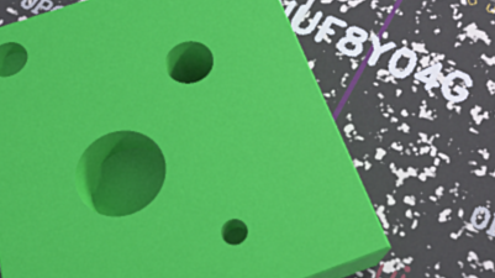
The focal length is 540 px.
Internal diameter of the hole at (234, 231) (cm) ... 0.6
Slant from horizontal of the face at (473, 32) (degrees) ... 0
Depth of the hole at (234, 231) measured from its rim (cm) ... 0.9
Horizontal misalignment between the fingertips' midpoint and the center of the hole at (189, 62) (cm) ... 7.1
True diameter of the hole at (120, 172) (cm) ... 2.3
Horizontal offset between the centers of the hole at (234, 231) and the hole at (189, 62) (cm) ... 4.8
